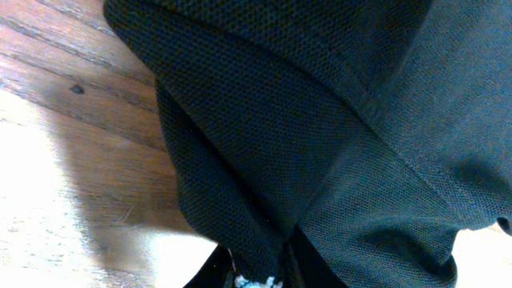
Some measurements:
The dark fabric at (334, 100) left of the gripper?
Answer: Nope.
